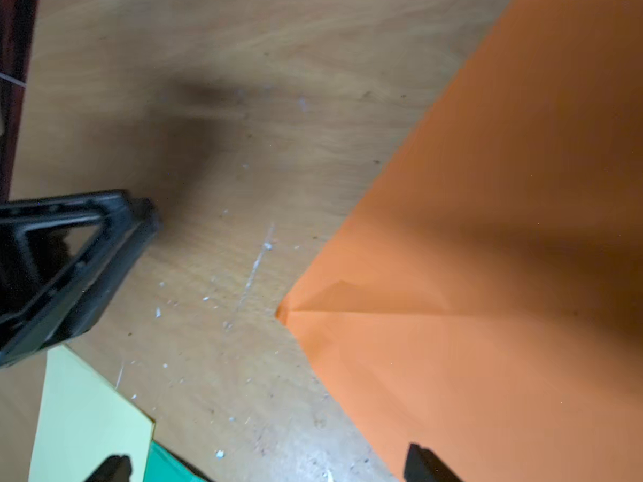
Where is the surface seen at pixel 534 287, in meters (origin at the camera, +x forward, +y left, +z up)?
(0.153, -0.079, -0.017)

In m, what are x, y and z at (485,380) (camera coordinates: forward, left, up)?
(0.156, -0.064, -0.053)

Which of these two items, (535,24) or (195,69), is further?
(195,69)

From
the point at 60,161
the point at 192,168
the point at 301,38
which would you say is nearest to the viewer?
the point at 301,38

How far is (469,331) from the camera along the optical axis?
0.16 metres

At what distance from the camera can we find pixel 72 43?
1.213 feet

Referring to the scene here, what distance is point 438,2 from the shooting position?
0.605 feet

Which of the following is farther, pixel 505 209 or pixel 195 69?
pixel 195 69

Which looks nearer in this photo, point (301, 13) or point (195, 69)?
point (301, 13)

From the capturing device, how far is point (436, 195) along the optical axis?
0.17 meters

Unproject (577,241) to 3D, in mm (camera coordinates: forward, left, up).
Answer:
(150, -91, -1)

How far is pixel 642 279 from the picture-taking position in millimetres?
141

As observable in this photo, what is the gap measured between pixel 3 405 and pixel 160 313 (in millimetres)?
349

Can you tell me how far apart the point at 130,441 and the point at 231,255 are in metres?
0.17

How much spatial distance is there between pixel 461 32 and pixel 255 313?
164 millimetres

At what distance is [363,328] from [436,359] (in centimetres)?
3.4

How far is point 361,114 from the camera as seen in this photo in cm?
19.5

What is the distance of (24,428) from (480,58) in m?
0.53

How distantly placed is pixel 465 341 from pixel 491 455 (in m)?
0.04

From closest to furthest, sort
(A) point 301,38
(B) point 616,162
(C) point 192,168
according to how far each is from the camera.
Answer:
(B) point 616,162
(A) point 301,38
(C) point 192,168

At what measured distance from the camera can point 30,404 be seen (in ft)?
1.15

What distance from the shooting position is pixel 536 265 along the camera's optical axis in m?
0.15

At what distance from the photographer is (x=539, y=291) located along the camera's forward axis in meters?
0.15
